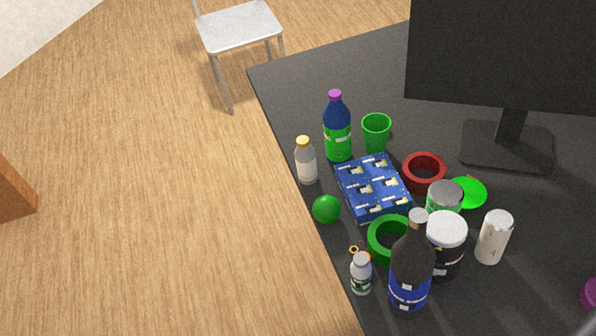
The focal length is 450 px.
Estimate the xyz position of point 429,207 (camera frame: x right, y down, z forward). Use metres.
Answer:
(0.282, 0.085, 0.968)

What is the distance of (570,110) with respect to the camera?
40.01 inches

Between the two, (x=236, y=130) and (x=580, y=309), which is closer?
(x=580, y=309)

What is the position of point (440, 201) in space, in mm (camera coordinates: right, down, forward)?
(296, 69, 933)

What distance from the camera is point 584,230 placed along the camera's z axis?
3.184ft

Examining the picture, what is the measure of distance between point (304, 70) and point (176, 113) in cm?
159.9

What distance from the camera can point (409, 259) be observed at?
2.423 feet

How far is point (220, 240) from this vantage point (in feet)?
7.14

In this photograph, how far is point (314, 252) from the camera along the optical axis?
206.9 centimetres

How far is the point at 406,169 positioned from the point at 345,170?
5.76 inches

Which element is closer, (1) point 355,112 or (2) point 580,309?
(2) point 580,309

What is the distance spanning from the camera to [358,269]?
867mm

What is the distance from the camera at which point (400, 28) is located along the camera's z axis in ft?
5.15

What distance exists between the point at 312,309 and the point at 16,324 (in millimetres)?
1324

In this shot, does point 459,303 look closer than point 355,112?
Yes

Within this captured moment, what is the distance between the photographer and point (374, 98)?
1341 mm

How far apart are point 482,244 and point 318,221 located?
1.156 ft
